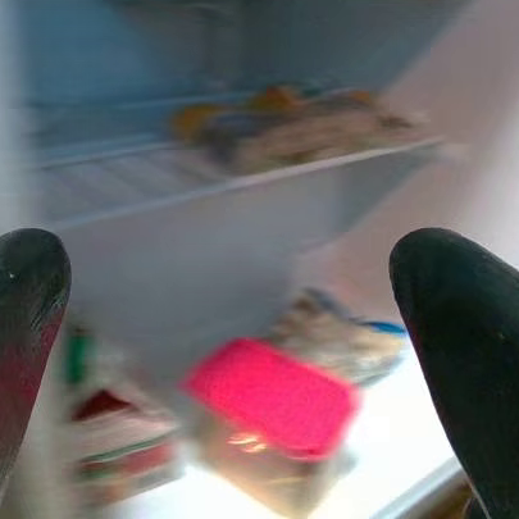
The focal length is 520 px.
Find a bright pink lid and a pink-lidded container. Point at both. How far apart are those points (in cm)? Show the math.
Bright pink lid: at (265, 391), depth: about 34.3 cm
Pink-lidded container: at (280, 413), depth: about 32.6 cm
Difference in the image plane: about 1.0 cm
Depth difference = 34.3 - 32.6 = 1.7 cm
Straight-line distance = sqrt(difference in the image plane^2 + depth difference^2) = sqrt(1.0^2 + 1.7^2) = 2.0 cm
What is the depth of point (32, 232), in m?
0.093
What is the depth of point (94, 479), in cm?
32.0
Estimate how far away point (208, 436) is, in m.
0.364
